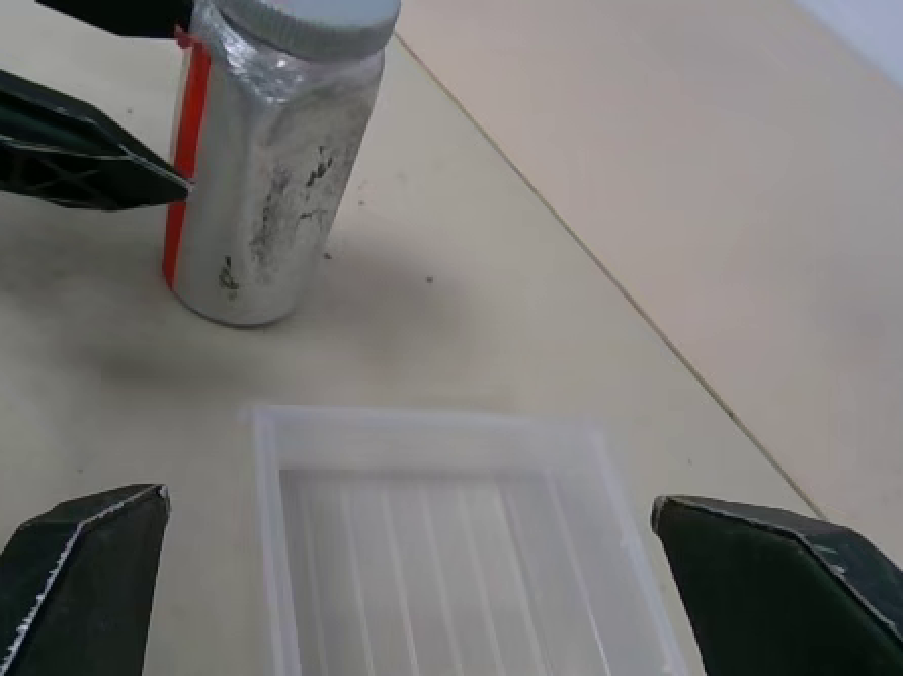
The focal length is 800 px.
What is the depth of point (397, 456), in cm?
25.3
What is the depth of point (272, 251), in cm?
23.9
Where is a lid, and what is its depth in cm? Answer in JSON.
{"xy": [316, 3], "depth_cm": 19.1}
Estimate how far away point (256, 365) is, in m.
0.26
